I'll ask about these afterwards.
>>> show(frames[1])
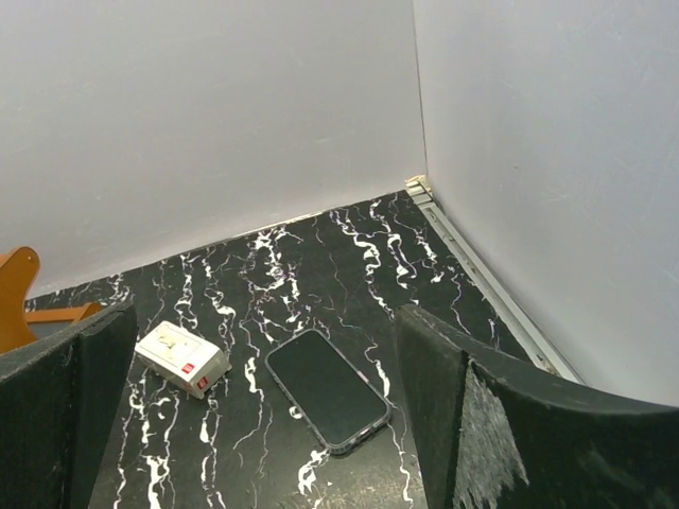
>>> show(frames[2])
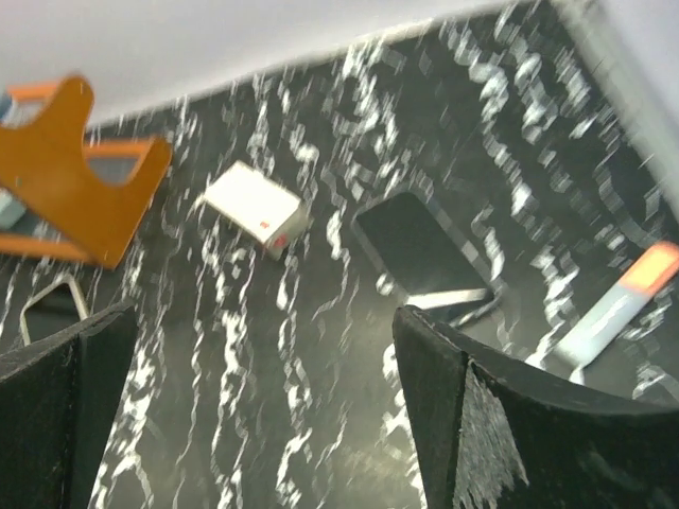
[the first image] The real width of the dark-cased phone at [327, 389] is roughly 74 mm.
